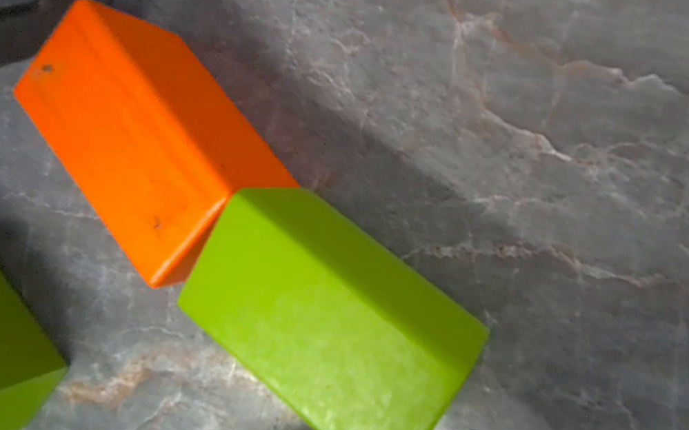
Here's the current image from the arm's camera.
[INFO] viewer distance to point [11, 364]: 16.0 centimetres
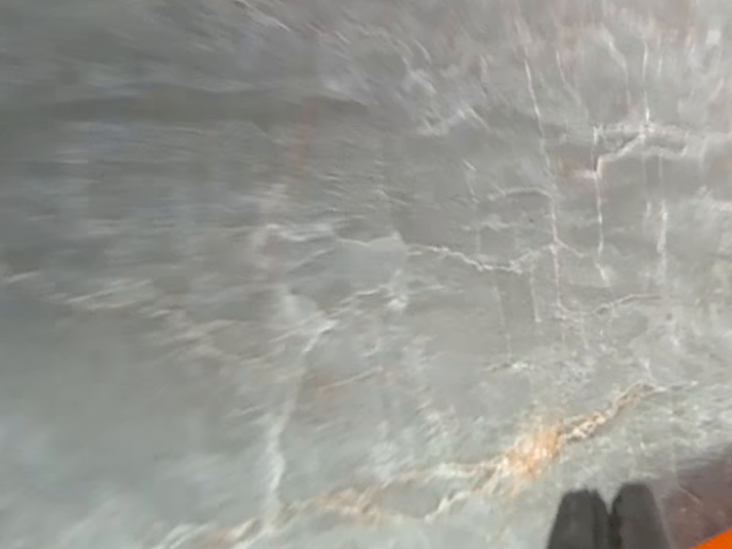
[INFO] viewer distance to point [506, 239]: 18.6 centimetres
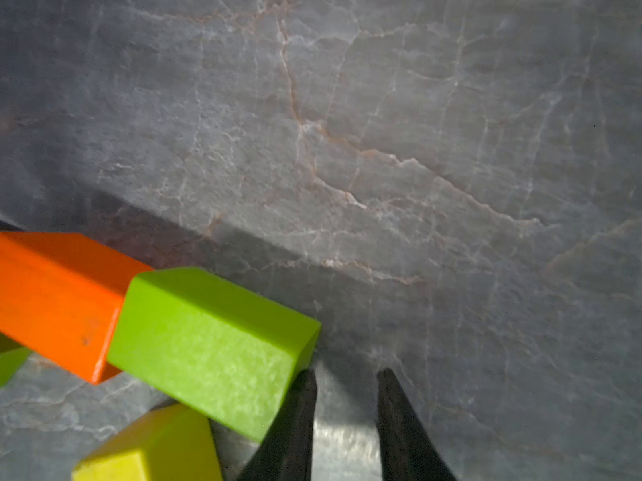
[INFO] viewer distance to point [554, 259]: 9.3 centimetres
